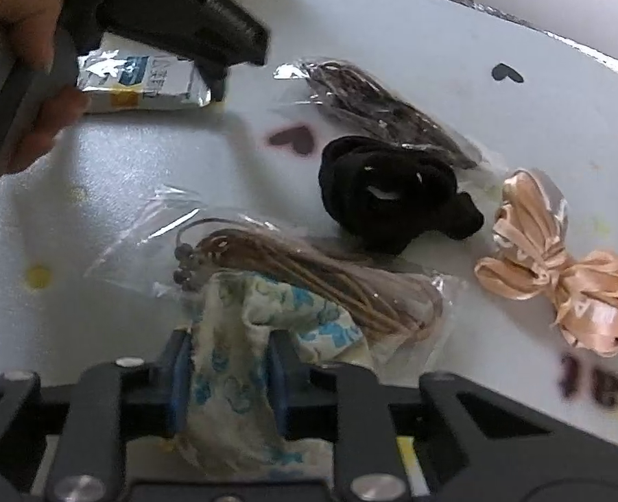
(1) How far is it from pixel <441, 123> over to the cloth at <243, 372>, in millimeters?
Solution: Approximately 250 mm.
(2) Depth estimate for pixel <441, 123>, please. Use millimeters.
Solution: Approximately 323 mm.
(3) Which one's further back, pixel <275, 160> or the cloth at <243, 372>?
Solution: Pixel <275, 160>.
(4) Tell me if pixel <498, 462> is beyond 30 mm from the camera.
Solution: Yes.
(5) Please identify which of pixel <167, 424> and pixel <220, 121> is nearest the camera.
Solution: Pixel <167, 424>.
(6) Is the gap between the camera and pixel <219, 137> smaller than 400 mm?
Solution: Yes.
